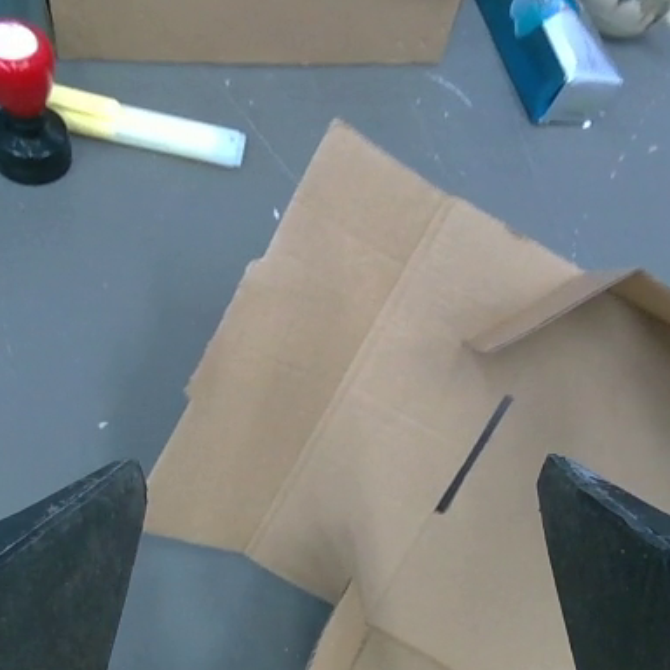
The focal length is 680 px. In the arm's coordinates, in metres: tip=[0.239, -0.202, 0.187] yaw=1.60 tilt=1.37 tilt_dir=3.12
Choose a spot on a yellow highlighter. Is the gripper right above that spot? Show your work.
Yellow highlighter: pixel (93, 116)
Where the gripper would land: (246, 614)
Gap right in the image ≈ -0.105 m
Gap up in the image ≈ 0.259 m
Image right, in the arm's axes = (cos(yaw), sin(yaw)) = (cos(1.60), sin(1.60)) = (-0.029, 1.000)
Image up, in the arm's axes = (-sin(yaw), cos(yaw)) = (-1.000, -0.029)
Move = gap right * image right + gap up * image up = -0.105 * (-0.029, 1.000) + 0.259 * (-1.000, -0.029) = (-0.256, -0.113) m
Target = tip + move = (0.239, -0.202) + (-0.256, -0.113) = (-0.017, -0.315) m
Distance to move = sqrt((-0.256)^2 + (-0.113)^2) = 0.280 m
Lined up (within 0.02 m)? 0.280 >= 0.02, so no
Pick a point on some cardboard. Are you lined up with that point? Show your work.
Cardboard: pixel (391, 316)
Where the gripper would land: (246, 614)
Gap right in the image ≈ 0.042 m
Gap up in the image ≈ 0.102 m
Image right, in the arm's axes = (cos(yaw), sin(yaw)) = (cos(1.60), sin(1.60)) = (-0.029, 1.000)
Image up, in the arm's axes = (-sin(yaw), cos(yaw)) = (-1.000, -0.029)
Move = gap right * image right + gap up * image up = 0.042 * (-0.029, 1.000) + 0.102 * (-1.000, -0.029) = (-0.103, 0.039) m
Target = tip + move = (0.239, -0.202) + (-0.103, 0.039) = (0.136, -0.163) m
Distance to move = sqrt((-0.103)^2 + 0.039^2) = 0.110 m
Lined up (within 0.02 m)? 0.110 >= 0.02, so no
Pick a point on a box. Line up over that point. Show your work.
Box: pixel (229, 16)
Where the gripper would land: (246, 614)
Gap right in the image ≈ -0.038 m
Gap up in the image ≈ 0.339 m
Image right, in the arm's axes = (cos(yaw), sin(yaw)) = (cos(1.60), sin(1.60)) = (-0.029, 1.000)
Image up, in the arm's axes = (-sin(yaw), cos(yaw)) = (-1.000, -0.029)
Move = gap right * image right + gap up * image up = -0.038 * (-0.029, 1.000) + 0.339 * (-1.000, -0.029) = (-0.338, -0.048) m
Target = tip + move = (0.239, -0.202) + (-0.338, -0.048) = (-0.099, -0.250) m
Distance to move = sqrt((-0.338)^2 + (-0.048)^2) = 0.341 m
Lined up before moving (within 0.02 m)? 0.341 >= 0.02, so no
